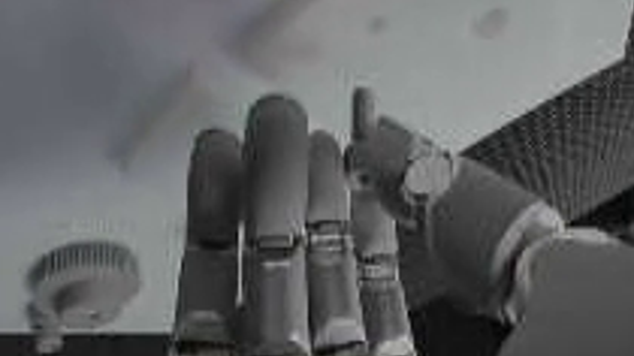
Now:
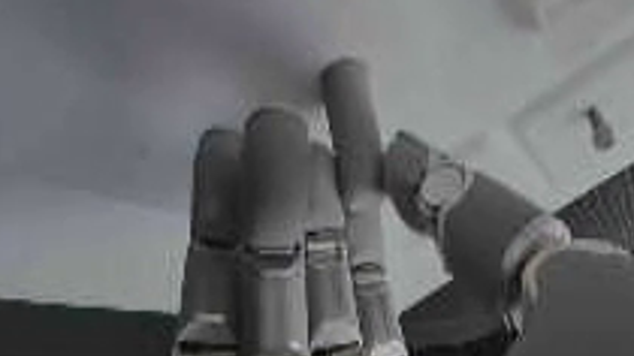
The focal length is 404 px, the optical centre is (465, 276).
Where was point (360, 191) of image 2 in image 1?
moved
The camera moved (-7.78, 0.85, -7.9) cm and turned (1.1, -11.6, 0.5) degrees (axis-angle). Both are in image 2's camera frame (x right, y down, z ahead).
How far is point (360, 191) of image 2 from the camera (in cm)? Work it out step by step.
In image 1: it moved, so can't triangulate
Depth ≈ 11.5 cm
